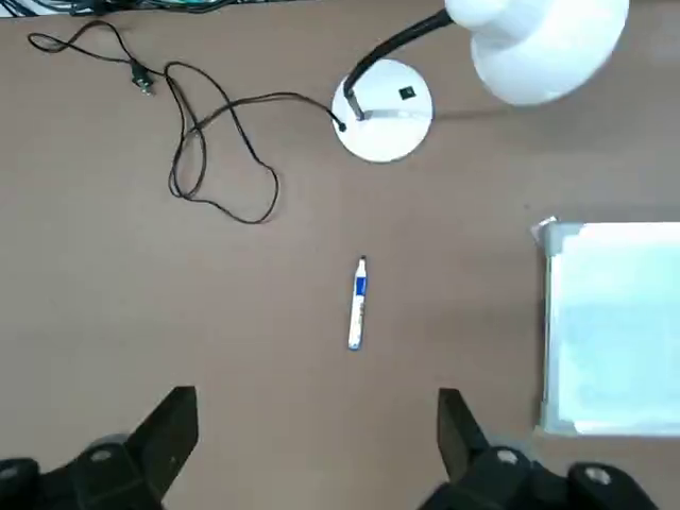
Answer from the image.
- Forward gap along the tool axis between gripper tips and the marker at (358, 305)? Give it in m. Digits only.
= 0.429
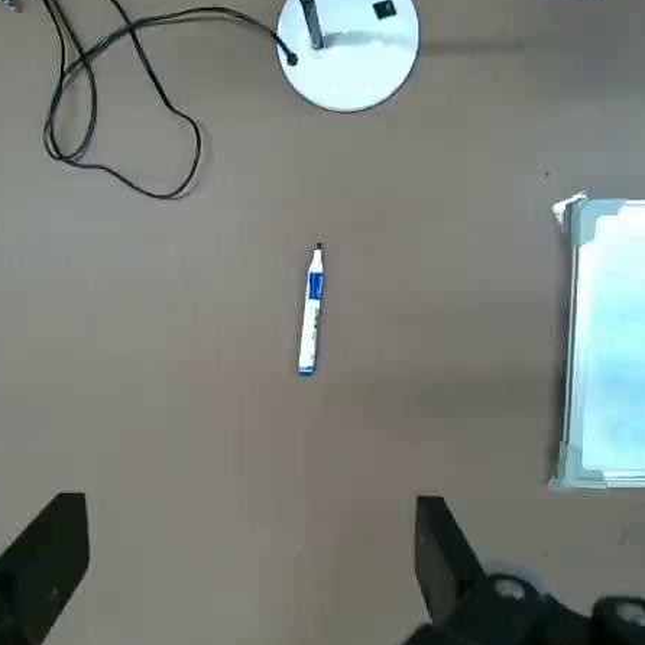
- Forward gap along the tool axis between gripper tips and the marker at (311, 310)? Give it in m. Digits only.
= 0.426
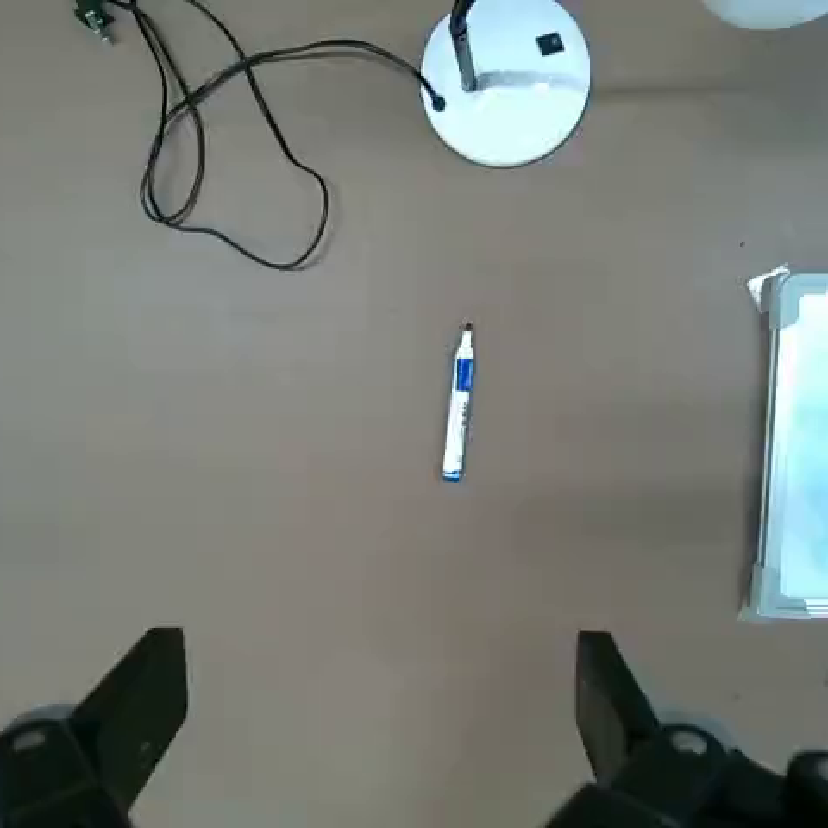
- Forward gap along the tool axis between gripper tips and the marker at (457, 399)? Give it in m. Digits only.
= 0.427
